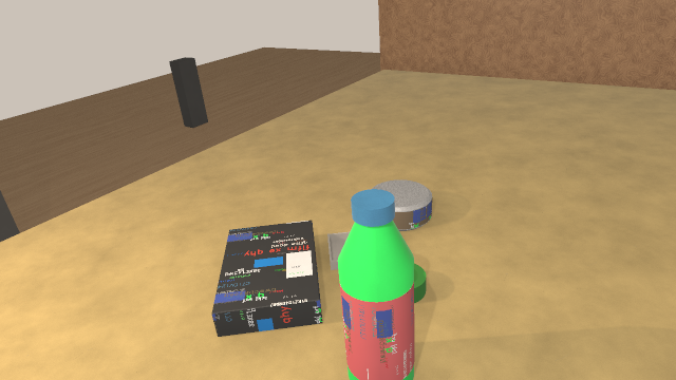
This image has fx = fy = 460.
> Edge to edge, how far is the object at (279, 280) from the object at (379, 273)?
2 inches
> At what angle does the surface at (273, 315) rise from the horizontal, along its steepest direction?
90°
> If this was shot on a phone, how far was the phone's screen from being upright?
27°
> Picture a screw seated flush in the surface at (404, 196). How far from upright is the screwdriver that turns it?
0°
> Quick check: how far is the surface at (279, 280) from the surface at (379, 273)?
7 inches
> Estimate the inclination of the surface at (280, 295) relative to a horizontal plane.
0°
